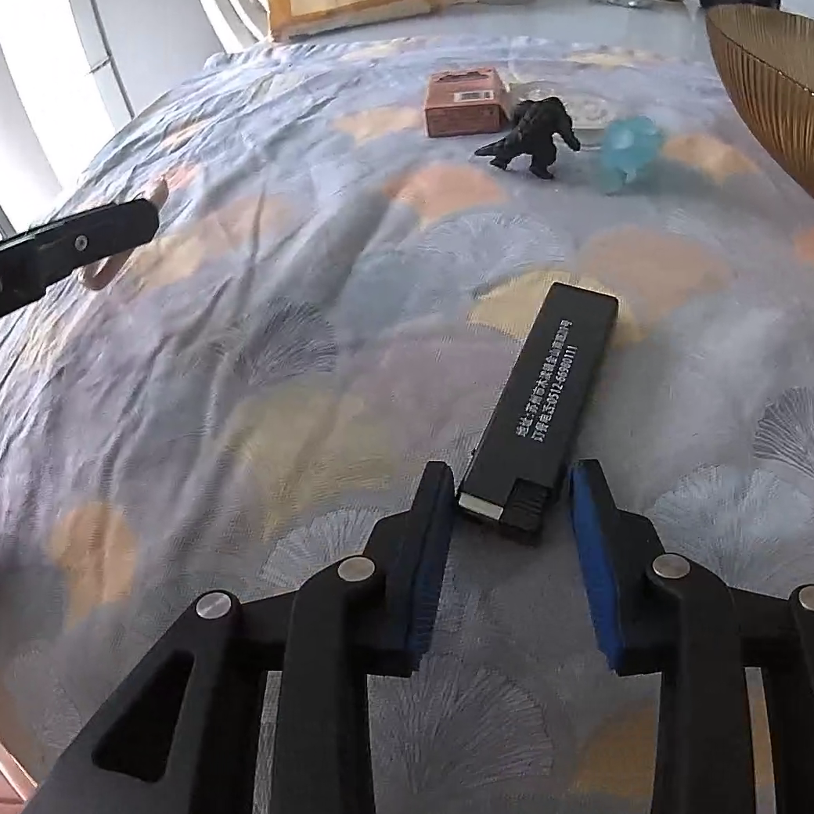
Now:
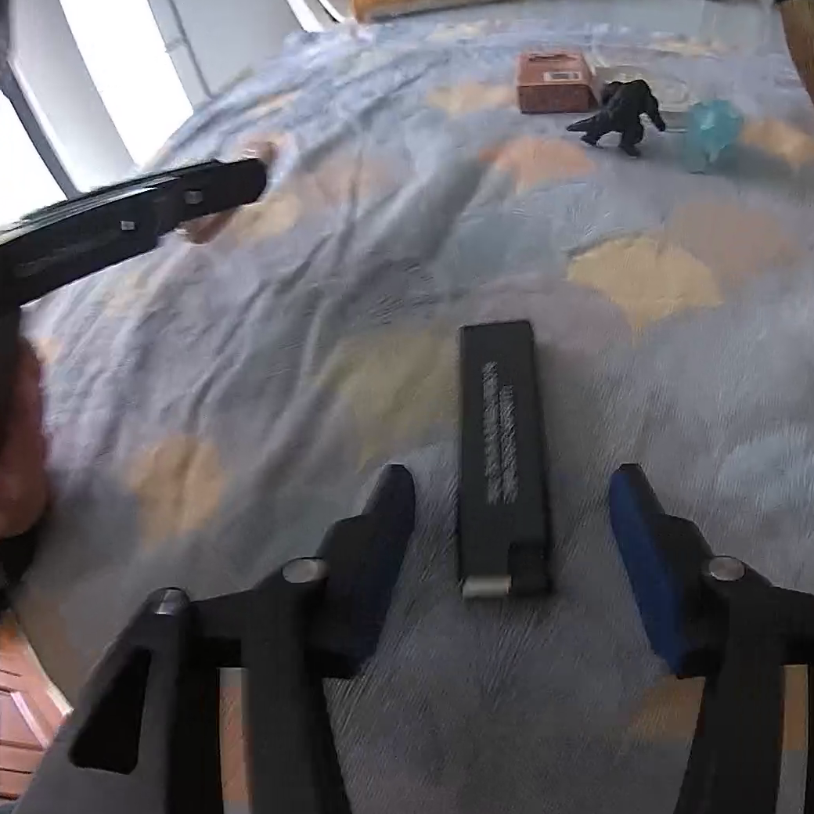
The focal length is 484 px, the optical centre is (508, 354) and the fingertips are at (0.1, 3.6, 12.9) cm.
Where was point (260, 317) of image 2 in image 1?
[162, 373]
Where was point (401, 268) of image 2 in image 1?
[301, 315]
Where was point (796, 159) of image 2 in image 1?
[720, 173]
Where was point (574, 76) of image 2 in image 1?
[486, 95]
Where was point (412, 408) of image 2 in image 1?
[315, 471]
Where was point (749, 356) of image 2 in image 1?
[671, 396]
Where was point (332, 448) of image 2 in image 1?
[237, 517]
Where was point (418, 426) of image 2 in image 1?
[322, 490]
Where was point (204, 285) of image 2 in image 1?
[110, 337]
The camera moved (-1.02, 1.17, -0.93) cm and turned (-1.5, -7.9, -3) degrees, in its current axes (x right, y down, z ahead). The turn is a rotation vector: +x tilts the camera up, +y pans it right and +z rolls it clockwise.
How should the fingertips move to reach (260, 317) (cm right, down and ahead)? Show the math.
Same point in image 1: (162, 373)
Lens distortion: too large to triangulate
Depth ≈ 17.6 cm
Right of the camera ≈ -10.0 cm
Down from the camera ≈ -1.5 cm
From the fingertips = (right, down, depth) - fingertips = (-10.0, -1.5, 17.6) - (0.1, 3.6, 12.9) = (-10.1, -5.1, 4.7) cm
Would closing now pinch that exact spot? no
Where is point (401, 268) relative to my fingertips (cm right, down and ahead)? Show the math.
Same point in image 1: (301, 315)
Lens distortion: small
Corrected for the turn = (301, 315) rotated by (1.5, 7.9, 3) degrees = (378, 296)
Disparity in y = 296 - 268 = 28 px
Pixels from centre = 296 - 354 = -58 px
Depth = (focal length × move down - pixels from centre × move ahead) / disparity = (484 × 1.17 - (-58) × (-0.93)) / 28 = (566.28 - 53.94) / 28 = 512.34 / 28 = 18.3 cm
Right of the camera ≈ -4.2 cm
Down from the camera ≈ -3.4 cm
From the fingertips = (right, down, depth) - fingertips = (-4.2, -3.4, 18.3) - (0.1, 3.6, 12.9) = (-4.3, -7.0, 5.4) cm
Would closing now pinch that exact spot? no
